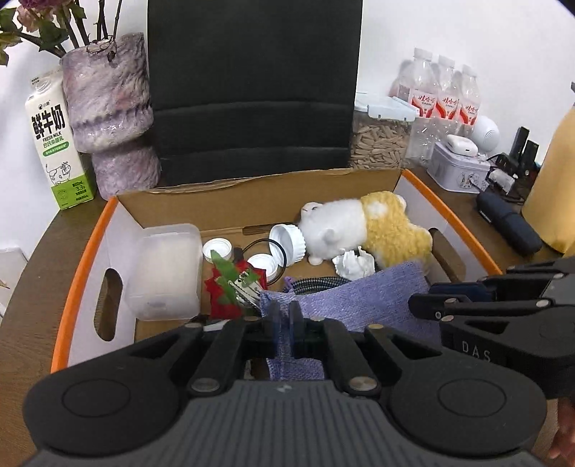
How far off is the surface at 180,297 from whoever took this picture (centimetres)?
19.9 centimetres
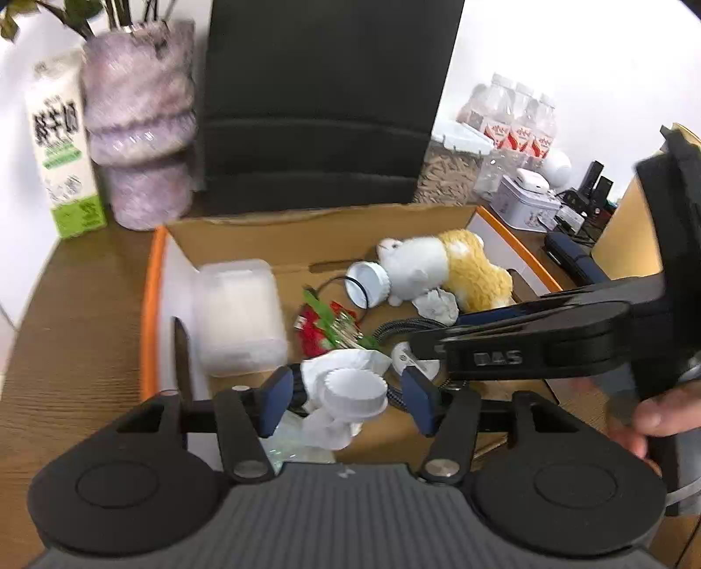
How far off is the surface at 400,241 from whoever took this picture (centimetres)?
30.7 centimetres
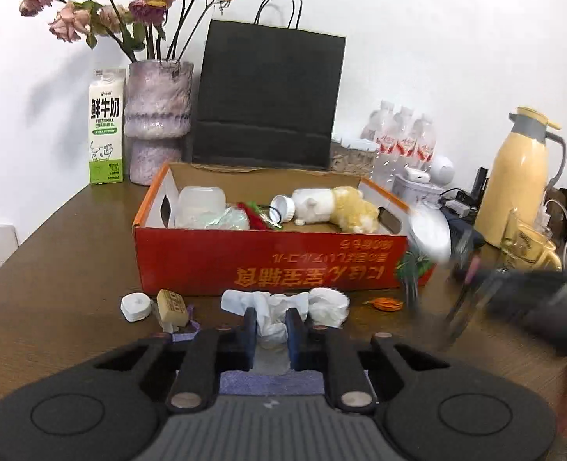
How far off is the surface at 97,182 from whoever took this picture (centimetres)?
49.0 centimetres
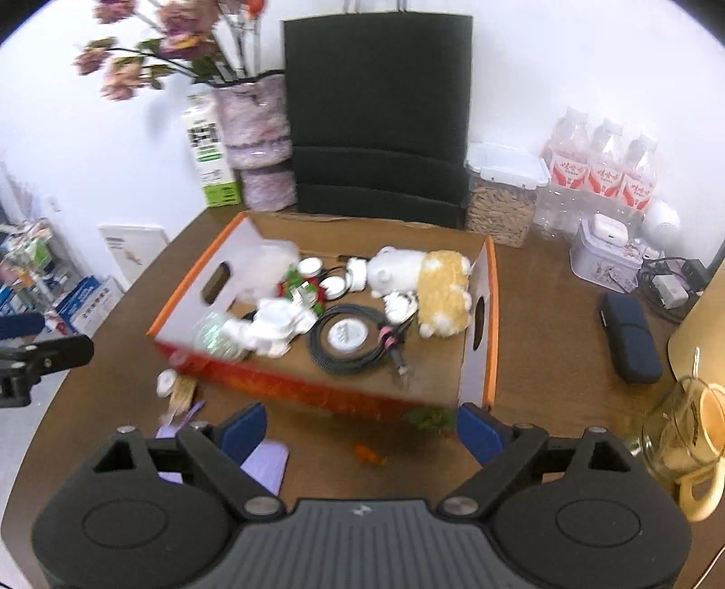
How far off is the surface at 261,298 from whoever took this picture (centimetres)?
38.6 centimetres
